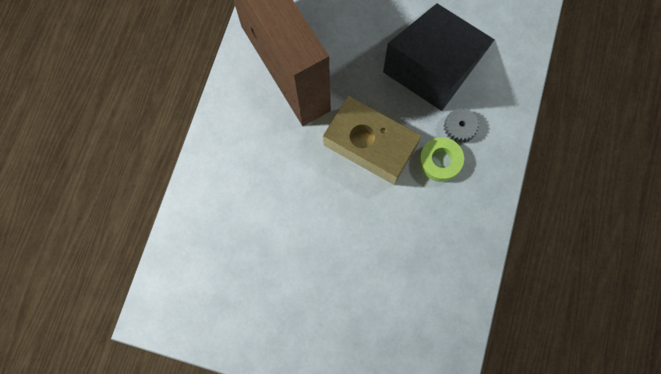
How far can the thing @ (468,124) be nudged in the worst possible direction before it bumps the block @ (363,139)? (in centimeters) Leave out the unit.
4.7
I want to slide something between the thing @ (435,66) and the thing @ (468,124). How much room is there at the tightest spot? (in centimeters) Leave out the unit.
1.2
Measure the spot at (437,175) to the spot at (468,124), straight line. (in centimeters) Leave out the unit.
9.6
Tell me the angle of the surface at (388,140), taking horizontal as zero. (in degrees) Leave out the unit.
0
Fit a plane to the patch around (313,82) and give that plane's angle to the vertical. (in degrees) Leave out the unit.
0
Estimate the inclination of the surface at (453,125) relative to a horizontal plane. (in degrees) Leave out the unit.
0
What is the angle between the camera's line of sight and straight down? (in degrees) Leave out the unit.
15
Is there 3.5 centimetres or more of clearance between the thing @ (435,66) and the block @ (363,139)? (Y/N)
Y.
